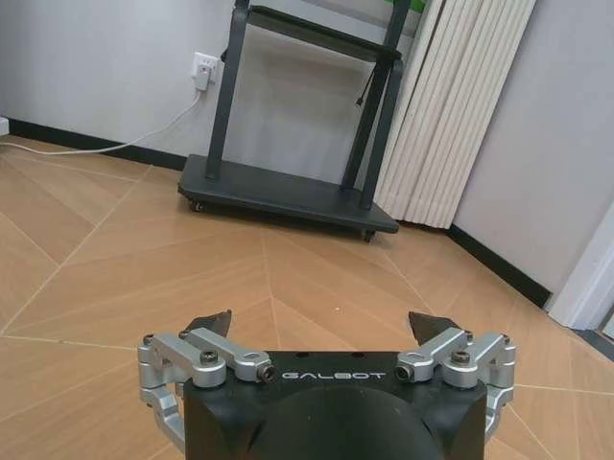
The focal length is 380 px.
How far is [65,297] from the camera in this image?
2.024 ft

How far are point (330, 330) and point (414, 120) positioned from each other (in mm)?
971

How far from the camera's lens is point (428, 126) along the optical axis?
141.8 centimetres

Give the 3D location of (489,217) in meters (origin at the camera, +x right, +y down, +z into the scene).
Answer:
(0.709, -0.056, 1.414)

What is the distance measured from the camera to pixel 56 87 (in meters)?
1.313

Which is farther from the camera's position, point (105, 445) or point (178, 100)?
point (178, 100)

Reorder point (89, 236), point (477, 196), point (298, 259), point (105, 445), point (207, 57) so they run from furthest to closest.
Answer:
1. point (477, 196)
2. point (207, 57)
3. point (298, 259)
4. point (89, 236)
5. point (105, 445)

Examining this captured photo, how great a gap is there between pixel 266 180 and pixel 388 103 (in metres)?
0.489

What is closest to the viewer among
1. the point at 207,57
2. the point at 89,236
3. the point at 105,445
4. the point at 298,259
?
the point at 105,445

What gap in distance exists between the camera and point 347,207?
1278 mm

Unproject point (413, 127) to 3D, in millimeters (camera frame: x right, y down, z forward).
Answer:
(420, -391, 1409)

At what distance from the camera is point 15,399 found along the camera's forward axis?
17.02 inches

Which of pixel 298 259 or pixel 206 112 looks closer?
pixel 298 259

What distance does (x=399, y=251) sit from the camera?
127.7cm

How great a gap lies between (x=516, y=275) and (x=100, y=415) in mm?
1246

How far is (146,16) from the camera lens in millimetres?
1273

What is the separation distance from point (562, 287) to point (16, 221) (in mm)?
1409

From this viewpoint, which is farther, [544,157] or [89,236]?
[544,157]

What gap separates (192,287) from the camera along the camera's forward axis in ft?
2.455

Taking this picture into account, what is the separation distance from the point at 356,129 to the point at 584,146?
2.518 feet

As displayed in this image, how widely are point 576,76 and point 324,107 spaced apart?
2.711ft

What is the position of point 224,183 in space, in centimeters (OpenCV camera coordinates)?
(-24.1, -15.1, 117.5)

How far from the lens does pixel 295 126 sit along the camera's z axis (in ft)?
4.883
